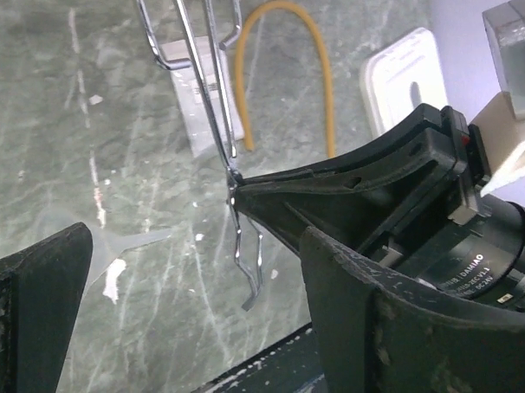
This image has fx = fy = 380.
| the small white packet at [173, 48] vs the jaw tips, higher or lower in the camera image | higher |
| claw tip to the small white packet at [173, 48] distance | 8.1 inches |
